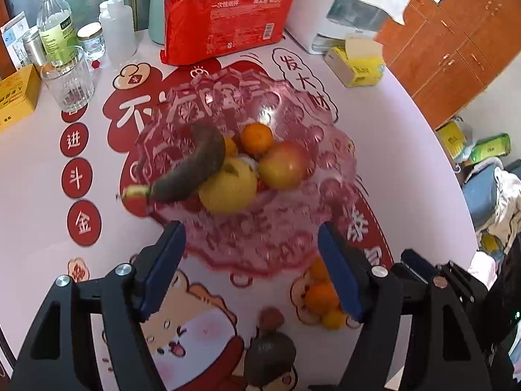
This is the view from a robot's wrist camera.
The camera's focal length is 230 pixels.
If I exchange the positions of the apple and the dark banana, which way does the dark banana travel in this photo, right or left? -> Right
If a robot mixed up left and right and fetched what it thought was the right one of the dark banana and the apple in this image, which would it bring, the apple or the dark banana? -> The dark banana
